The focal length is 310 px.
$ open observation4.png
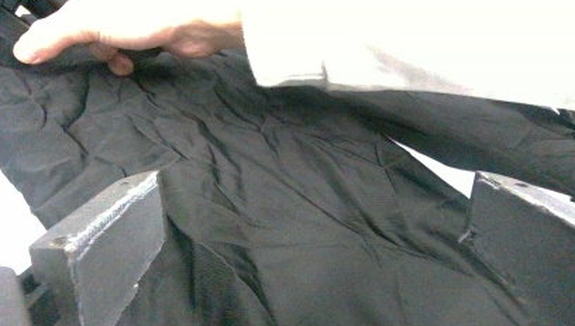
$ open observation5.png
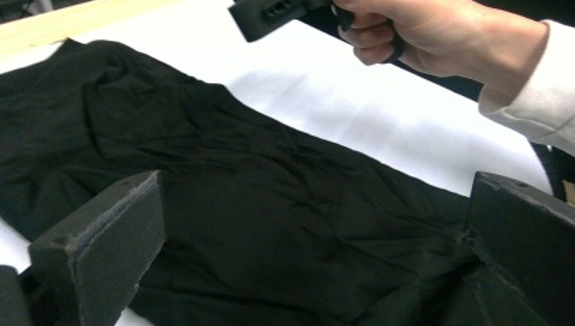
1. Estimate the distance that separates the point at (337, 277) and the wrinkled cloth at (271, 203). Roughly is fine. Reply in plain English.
Around 3 inches, point to point.
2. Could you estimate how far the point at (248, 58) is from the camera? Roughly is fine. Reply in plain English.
Close to 14 inches.
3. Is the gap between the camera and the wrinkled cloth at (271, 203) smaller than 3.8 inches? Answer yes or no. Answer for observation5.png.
no
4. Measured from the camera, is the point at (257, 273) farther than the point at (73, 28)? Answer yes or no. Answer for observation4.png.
no
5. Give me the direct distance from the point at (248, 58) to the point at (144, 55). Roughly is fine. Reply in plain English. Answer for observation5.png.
Roughly 5 inches.
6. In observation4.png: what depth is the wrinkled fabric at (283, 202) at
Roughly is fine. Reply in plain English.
It's roughly 7 inches from the lens.
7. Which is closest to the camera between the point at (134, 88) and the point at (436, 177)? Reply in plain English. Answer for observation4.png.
It looks like the point at (436, 177) is nearer.
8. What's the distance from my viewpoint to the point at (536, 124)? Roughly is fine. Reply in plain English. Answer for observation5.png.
9 inches, roughly.
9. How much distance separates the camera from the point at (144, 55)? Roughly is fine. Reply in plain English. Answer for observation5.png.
It's about 11 inches away.
